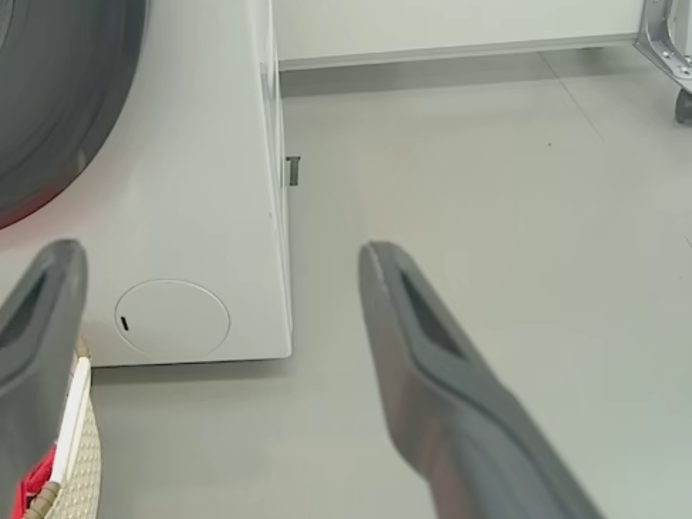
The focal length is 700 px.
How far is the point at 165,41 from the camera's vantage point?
0.449m

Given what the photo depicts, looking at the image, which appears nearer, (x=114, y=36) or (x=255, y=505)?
(x=114, y=36)

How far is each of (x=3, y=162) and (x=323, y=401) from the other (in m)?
0.353

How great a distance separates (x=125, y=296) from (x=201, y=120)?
187 millimetres

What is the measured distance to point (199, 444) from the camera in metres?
0.611

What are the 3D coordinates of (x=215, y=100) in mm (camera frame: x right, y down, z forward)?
(-91, -112, 481)

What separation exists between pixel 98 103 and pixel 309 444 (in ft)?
1.127

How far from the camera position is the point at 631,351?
714 millimetres

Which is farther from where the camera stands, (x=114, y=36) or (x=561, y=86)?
(x=561, y=86)

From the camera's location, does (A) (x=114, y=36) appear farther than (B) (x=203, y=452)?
No

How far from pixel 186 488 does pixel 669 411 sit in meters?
0.407

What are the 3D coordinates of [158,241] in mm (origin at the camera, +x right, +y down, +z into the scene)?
(-151, -14, 553)

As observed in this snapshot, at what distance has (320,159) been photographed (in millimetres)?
989

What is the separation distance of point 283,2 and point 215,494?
0.733 meters

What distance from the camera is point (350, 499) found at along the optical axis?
0.578 m

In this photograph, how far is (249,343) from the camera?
0.639 meters

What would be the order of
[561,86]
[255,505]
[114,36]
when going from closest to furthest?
[114,36] → [255,505] → [561,86]

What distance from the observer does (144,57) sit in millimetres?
454

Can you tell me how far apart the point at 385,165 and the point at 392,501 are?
0.504 meters

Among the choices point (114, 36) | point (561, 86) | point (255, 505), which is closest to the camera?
point (114, 36)

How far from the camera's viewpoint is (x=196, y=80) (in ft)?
1.542

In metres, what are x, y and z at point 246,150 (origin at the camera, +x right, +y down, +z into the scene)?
(-0.072, -0.080, 0.510)

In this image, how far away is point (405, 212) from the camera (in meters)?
0.888
